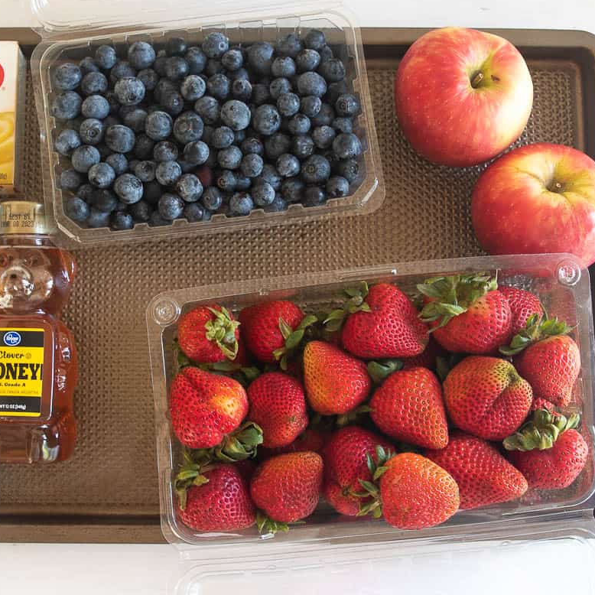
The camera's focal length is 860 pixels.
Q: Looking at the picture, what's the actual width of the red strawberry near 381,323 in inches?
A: 1.5in.
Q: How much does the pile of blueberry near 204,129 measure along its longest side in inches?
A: 6.4in.
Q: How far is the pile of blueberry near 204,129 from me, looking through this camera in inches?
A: 18.2in.
